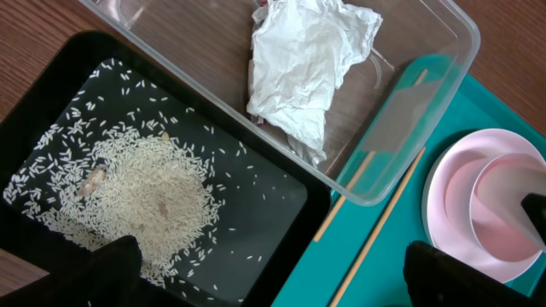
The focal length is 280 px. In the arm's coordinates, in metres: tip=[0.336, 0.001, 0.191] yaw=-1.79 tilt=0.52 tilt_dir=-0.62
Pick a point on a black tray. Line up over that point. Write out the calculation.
Black tray: at (291, 216)
Where the gripper would land: (232, 189)
Offset right in the picture ≈ 0.062 m
Offset up in the picture ≈ -0.029 m
Picture right, in the arm's axes = (cos(yaw), sin(yaw)) = (cos(-1.79), sin(-1.79)) = (-0.217, -0.976)
Picture up, in the arm's axes = (-sin(yaw), cos(yaw)) = (0.976, -0.217)
Move = offset right · picture right + offset up · picture up = 0.062 · (-0.217, -0.976) + (-0.029) · (0.976, -0.217) = (-0.042, -0.054) m
New position = tip + move = (0.336, 0.001) + (-0.042, -0.054) = (0.294, -0.053) m
Length of the move = √((-0.042)² + (-0.054)²) = 0.068 m
Lined up already (within 0.02 m)? 0.068 ≥ 0.02, so no
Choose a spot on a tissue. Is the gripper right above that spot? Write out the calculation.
Tissue: at (313, 37)
Where the gripper would land: (232, 189)
Offset right in the picture ≈ 0.068 m
Offset up in the picture ≈ 0.145 m
Picture right, in the arm's axes = (cos(yaw), sin(yaw)) = (cos(-1.79), sin(-1.79)) = (-0.217, -0.976)
Picture up, in the arm's axes = (-sin(yaw), cos(yaw)) = (0.976, -0.217)
Move = offset right · picture right + offset up · picture up = 0.068 · (-0.217, -0.976) + 0.145 · (0.976, -0.217) = (0.127, -0.098) m
New position = tip + move = (0.336, 0.001) + (0.127, -0.098) = (0.463, -0.097) m
Length of the move = √(0.127² + (-0.098)²) = 0.160 m
Lined up (within 0.02 m)? 0.160 ≥ 0.02, so no
